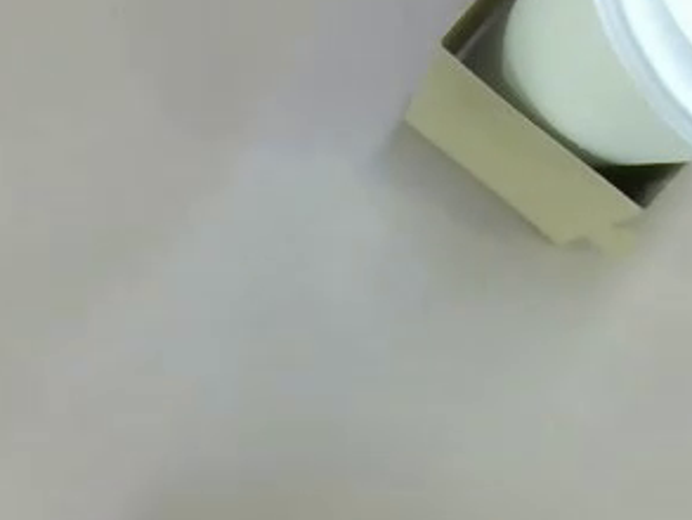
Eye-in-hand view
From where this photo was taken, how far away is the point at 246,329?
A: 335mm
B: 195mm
A: 335mm
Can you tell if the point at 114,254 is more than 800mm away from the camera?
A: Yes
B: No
B: No
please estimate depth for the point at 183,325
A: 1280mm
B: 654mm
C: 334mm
C: 334mm
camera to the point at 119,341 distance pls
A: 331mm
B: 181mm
A: 331mm
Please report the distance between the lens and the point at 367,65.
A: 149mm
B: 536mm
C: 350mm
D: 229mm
C: 350mm
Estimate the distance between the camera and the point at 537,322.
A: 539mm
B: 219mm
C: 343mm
C: 343mm
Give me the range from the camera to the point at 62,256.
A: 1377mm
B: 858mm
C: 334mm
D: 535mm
C: 334mm
